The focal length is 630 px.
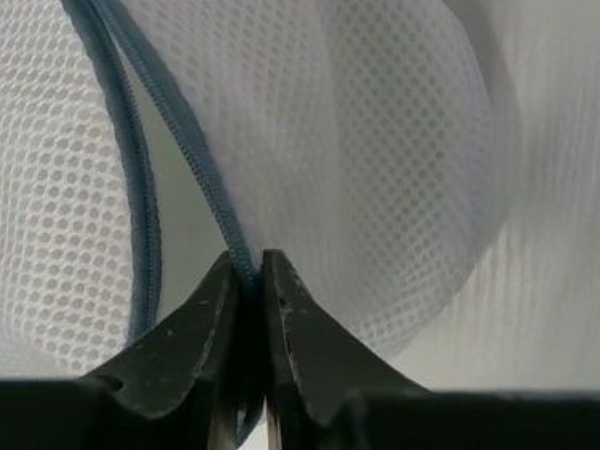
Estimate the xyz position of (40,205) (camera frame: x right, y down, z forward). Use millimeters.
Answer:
(-59, -5, 139)

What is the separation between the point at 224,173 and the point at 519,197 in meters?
0.135

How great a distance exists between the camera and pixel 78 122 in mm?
130

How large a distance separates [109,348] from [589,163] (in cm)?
16.2

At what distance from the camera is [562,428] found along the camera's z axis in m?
0.035

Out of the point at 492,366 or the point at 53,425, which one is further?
the point at 492,366

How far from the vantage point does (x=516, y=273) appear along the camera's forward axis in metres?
0.229

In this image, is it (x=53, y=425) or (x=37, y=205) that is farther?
(x=37, y=205)

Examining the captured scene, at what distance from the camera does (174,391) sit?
7.1cm

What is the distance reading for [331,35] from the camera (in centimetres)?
16.0

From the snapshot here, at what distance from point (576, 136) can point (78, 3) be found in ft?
0.532

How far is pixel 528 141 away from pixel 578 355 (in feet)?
0.253

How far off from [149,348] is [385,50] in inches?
4.51

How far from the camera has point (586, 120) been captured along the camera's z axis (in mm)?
206

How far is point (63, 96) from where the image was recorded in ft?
0.428

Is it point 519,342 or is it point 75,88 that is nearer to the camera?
point 75,88

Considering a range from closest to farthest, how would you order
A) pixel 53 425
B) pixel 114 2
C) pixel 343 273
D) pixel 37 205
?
pixel 53 425 < pixel 114 2 < pixel 37 205 < pixel 343 273

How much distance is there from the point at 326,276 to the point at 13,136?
0.268ft

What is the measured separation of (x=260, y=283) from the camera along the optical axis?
0.415 feet

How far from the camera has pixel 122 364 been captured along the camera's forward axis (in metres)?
0.082

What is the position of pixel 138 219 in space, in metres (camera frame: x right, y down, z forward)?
(-0.034, -0.001, 0.130)

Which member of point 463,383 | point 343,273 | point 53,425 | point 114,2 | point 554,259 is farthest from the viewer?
point 463,383

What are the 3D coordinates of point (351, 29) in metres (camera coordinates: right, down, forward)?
(0.014, -0.053, 0.165)
